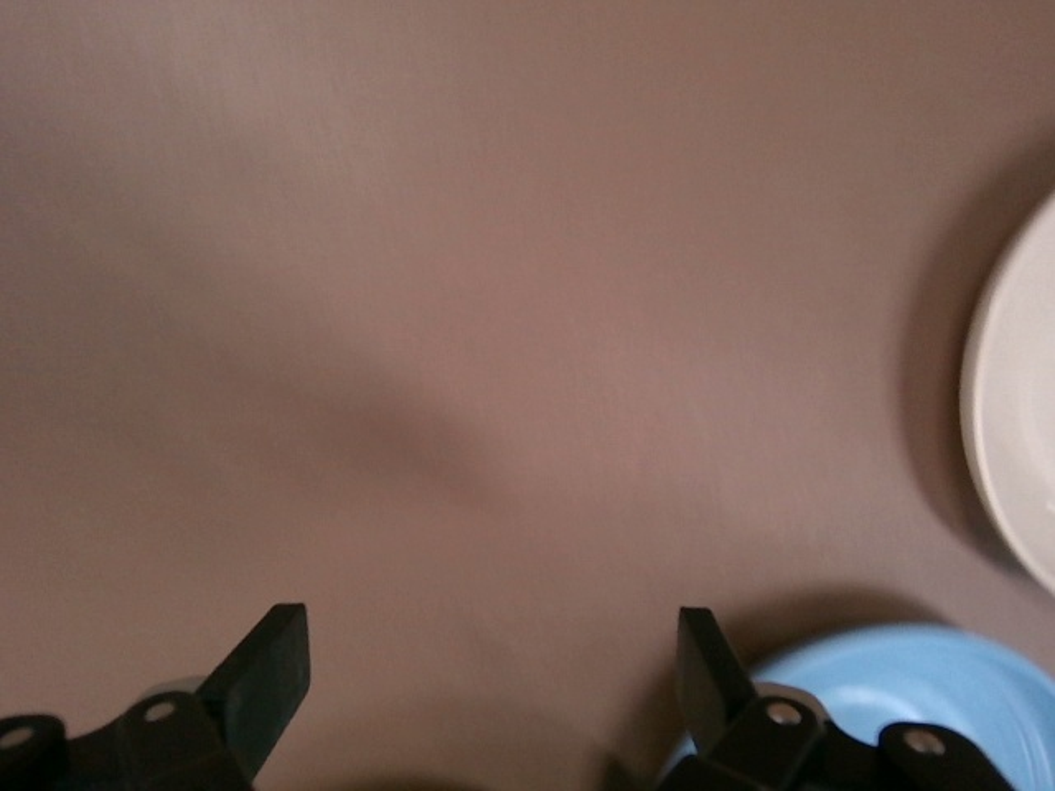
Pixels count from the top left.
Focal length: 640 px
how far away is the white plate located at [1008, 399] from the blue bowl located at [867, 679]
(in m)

0.126m

